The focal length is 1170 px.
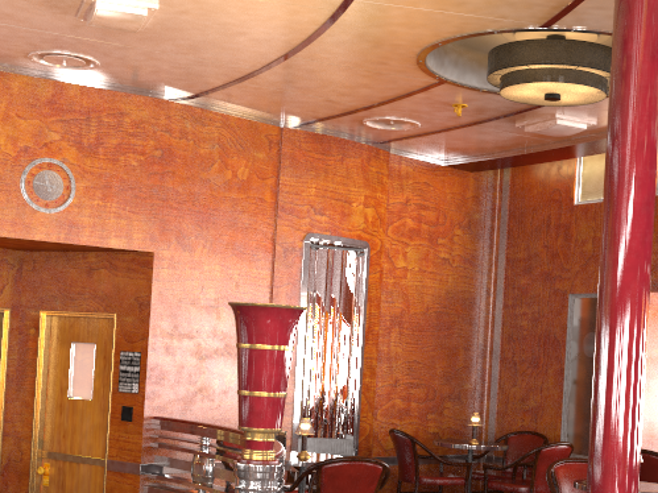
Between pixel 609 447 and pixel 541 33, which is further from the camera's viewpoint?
pixel 541 33

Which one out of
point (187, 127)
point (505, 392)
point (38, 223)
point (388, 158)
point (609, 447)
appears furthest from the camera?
point (505, 392)

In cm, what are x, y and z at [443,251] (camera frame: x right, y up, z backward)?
(104, -4, -1062)

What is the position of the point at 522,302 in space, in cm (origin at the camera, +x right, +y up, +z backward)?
(179, -52, -1074)

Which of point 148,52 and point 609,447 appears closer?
point 609,447

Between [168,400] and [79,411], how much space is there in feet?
2.59

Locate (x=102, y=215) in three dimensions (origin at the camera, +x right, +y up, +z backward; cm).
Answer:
(-159, 21, -832)

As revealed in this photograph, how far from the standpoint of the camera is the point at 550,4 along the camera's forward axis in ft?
19.3

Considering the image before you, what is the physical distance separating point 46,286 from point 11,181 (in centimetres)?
128

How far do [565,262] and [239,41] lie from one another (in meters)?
4.44

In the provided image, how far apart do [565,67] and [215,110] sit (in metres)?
3.07

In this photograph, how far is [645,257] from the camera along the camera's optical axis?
4.59m

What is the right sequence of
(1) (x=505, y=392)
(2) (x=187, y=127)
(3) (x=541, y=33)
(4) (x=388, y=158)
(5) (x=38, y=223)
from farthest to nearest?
1. (1) (x=505, y=392)
2. (4) (x=388, y=158)
3. (2) (x=187, y=127)
4. (5) (x=38, y=223)
5. (3) (x=541, y=33)

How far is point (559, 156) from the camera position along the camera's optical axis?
9.76m

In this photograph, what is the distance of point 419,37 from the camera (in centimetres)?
666

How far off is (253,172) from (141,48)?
198 centimetres

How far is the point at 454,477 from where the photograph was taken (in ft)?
30.7

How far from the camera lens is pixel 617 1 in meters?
4.74

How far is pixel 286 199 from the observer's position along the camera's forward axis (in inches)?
366

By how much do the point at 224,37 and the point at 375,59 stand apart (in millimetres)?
931

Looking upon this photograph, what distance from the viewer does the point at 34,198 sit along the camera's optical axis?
8095 mm

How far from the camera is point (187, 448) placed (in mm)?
8071

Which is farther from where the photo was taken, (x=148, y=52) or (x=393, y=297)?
(x=393, y=297)
